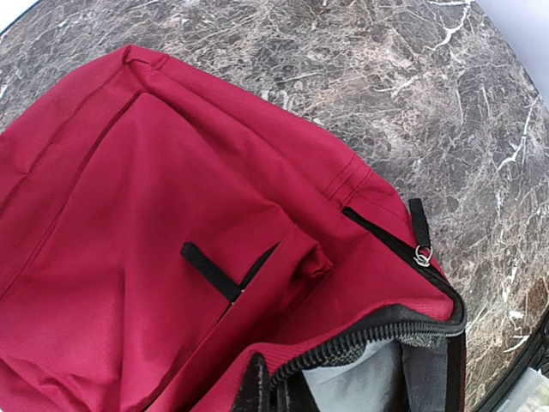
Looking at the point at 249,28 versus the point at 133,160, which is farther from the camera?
the point at 249,28

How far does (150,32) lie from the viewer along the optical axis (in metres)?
0.226

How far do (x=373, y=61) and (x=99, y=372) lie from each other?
0.353m

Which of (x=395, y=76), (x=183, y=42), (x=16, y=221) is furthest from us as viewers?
(x=395, y=76)

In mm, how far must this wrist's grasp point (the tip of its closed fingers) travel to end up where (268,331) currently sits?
100

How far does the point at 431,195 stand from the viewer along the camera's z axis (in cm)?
24.6

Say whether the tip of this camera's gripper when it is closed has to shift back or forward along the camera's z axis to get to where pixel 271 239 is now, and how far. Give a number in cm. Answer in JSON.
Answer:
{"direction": "forward", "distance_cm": 10.0}

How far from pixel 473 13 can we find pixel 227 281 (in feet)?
1.518

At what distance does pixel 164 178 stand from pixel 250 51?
0.138 meters

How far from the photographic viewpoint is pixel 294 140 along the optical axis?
206mm

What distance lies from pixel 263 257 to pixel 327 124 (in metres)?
0.125

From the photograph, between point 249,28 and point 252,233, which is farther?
point 249,28

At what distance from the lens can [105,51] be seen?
0.220 metres

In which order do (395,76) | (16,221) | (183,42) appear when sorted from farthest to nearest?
(395,76)
(183,42)
(16,221)

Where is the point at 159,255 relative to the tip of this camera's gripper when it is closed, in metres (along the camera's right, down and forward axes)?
(-0.072, -0.023, 0.088)

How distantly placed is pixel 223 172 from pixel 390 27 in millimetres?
242

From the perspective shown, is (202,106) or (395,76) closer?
(202,106)

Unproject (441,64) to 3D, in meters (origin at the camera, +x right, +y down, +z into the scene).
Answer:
(0.194, -0.158, 0.261)

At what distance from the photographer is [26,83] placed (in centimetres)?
20.8

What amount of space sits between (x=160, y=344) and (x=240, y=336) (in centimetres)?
5.2

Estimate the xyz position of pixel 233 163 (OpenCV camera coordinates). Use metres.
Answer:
(-0.023, -0.031, 0.204)

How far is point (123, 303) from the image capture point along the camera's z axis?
0.581 ft

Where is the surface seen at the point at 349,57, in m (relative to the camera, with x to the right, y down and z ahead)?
(0.078, -0.142, 0.247)

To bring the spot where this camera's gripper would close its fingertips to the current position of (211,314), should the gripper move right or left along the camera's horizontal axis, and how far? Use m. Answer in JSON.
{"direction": "left", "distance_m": 0.038}

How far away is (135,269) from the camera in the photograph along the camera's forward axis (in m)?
0.175

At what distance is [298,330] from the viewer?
0.604 feet

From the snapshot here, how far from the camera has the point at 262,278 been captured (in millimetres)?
180
